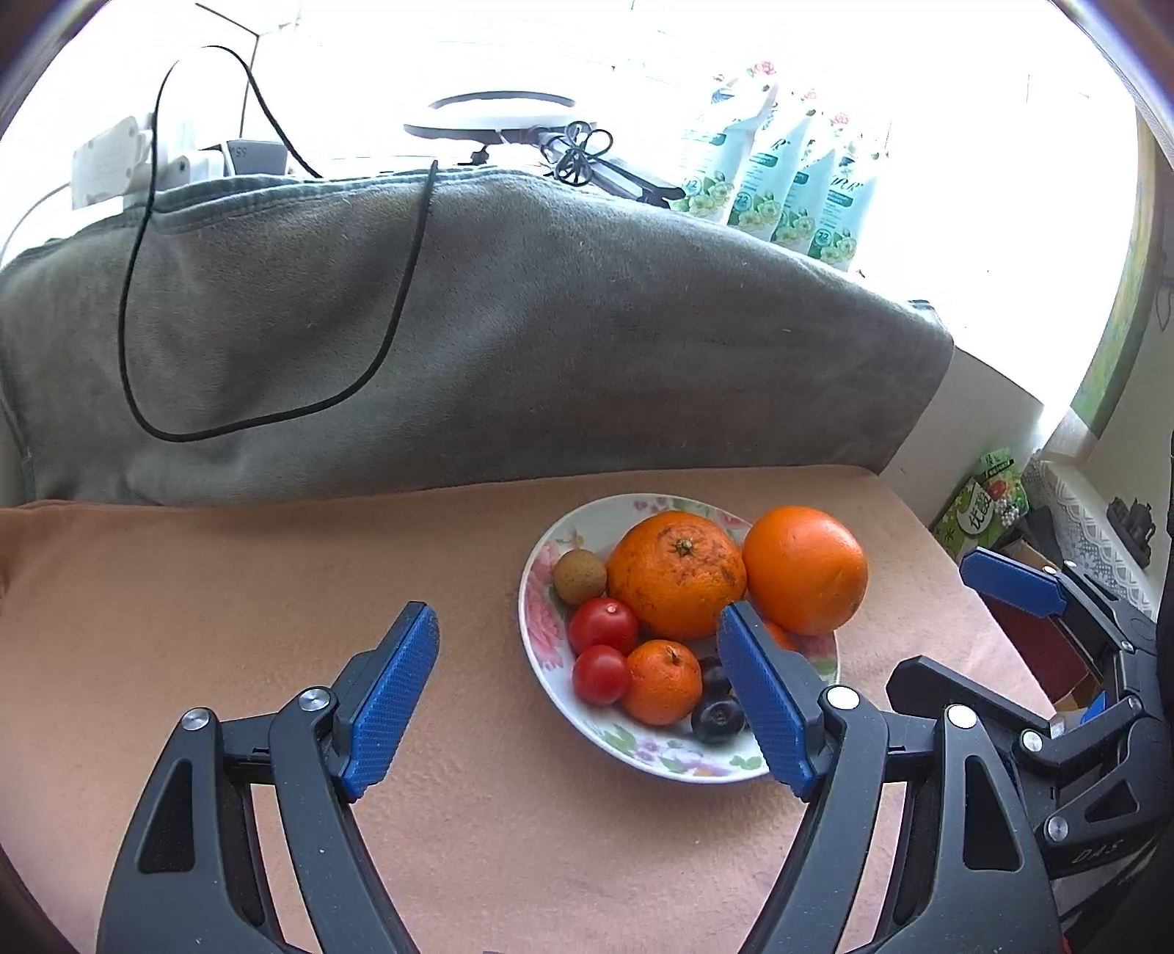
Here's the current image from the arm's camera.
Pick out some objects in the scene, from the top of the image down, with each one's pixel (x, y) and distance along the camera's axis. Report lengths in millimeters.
- white green plastic pouch: [719, 141]; 326 mm
- white green plastic pouch: [770, 172]; 356 mm
- white green plastic pouch: [850, 194]; 377 mm
- white green plastic pouch: [805, 199]; 383 mm
- grey blanket: [547, 328]; 213 mm
- orange fruit: [677, 572]; 202 mm
- orange fruit: [807, 574]; 193 mm
- brown longan fruit: [579, 576]; 212 mm
- red cherry tomato: [607, 621]; 196 mm
- red cherry tomato: [601, 676]; 172 mm
- dark blueberry: [715, 682]; 198 mm
- orange fruit: [665, 687]; 176 mm
- dark blueberry: [718, 719]; 171 mm
- floral plate: [673, 752]; 166 mm

